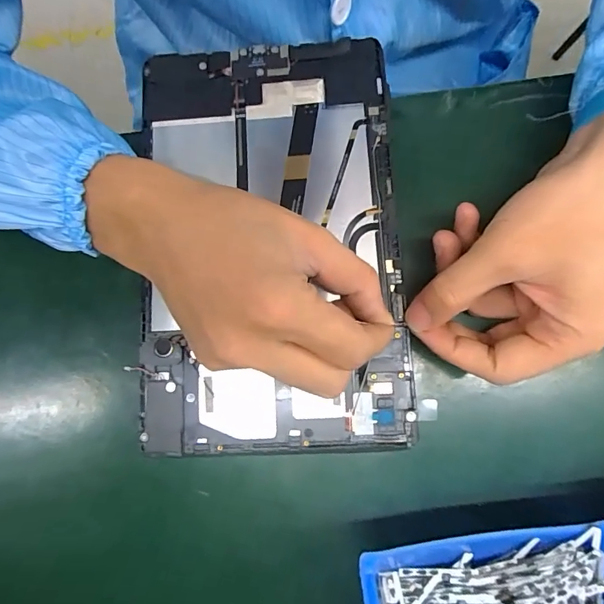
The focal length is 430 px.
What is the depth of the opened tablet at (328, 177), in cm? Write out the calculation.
Opposite edges: (276, 45), (276, 455)
True size: about 23.8 cm
Size in pixels = 455 - 45 = 410 px
Depth = focal length * true size / size in pixels = 430 * 23.8 / 410 = 25.0 cm
